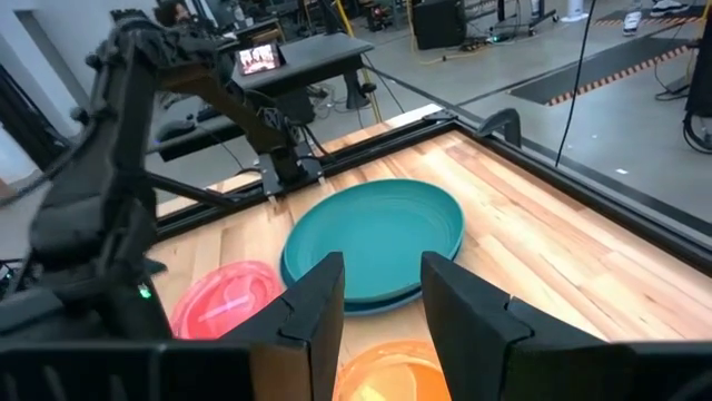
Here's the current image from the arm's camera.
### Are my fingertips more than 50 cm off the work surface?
nope

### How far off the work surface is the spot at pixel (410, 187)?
2.7 cm

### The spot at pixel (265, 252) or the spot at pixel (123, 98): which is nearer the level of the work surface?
the spot at pixel (265, 252)

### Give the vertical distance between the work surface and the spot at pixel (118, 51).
33.2 cm

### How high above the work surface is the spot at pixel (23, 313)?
23.1 cm

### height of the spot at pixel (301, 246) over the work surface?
1.5 cm

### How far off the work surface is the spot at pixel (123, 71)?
31.6 cm

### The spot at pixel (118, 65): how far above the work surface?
32.1 cm

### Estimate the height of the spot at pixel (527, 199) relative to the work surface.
0.0 cm

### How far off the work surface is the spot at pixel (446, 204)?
2.7 cm

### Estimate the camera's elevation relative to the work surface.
34.6 cm

